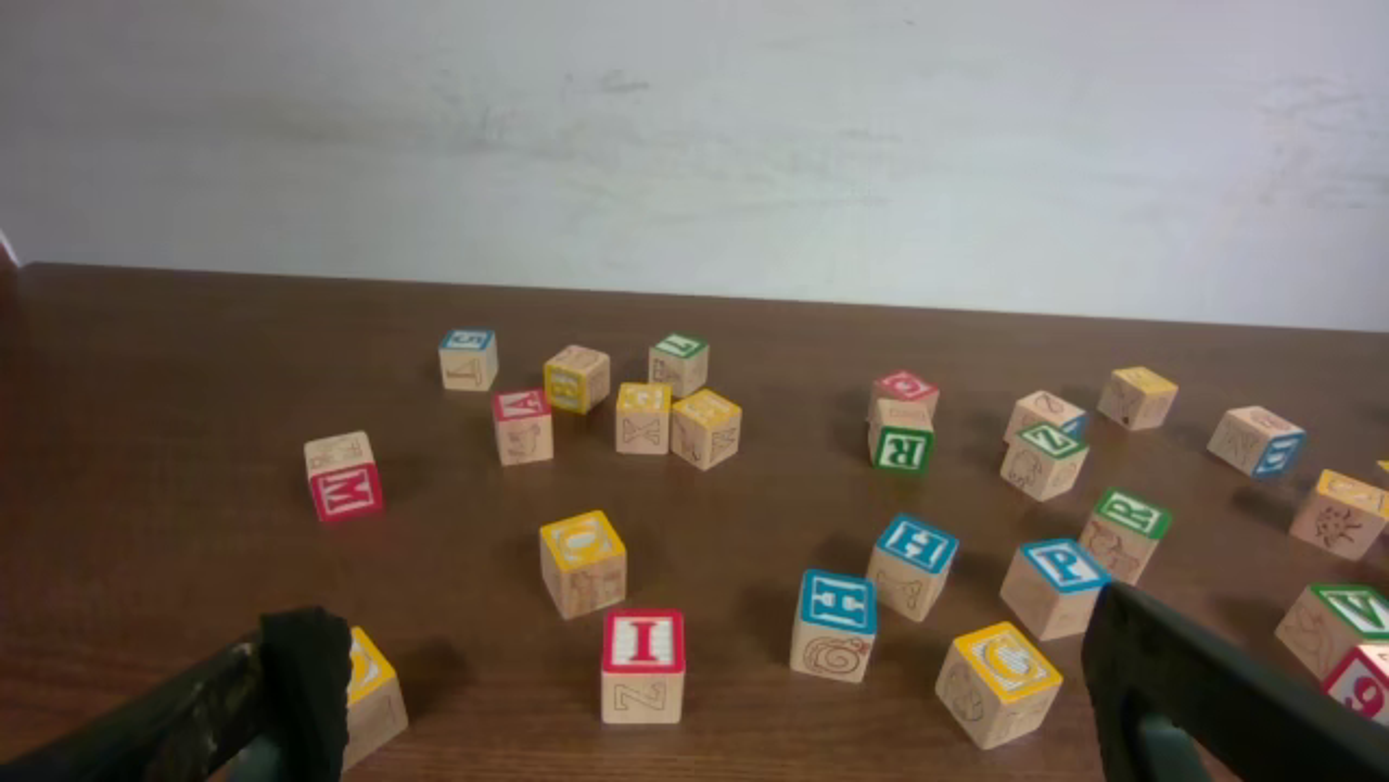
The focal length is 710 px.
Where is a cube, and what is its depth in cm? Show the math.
Position in the image: (1001, 683)
Edges: (953, 642), (1037, 726)
Size in the image = √((1037 - 953)² + (726 - 642)²) = 119 px
True size ≈ 4.5 cm
Depth = focal length × true size / size in the image = 710 × 4.5 / 119 = 26.8 cm
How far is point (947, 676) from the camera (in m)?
0.281
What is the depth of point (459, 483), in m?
0.388
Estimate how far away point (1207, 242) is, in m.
0.609
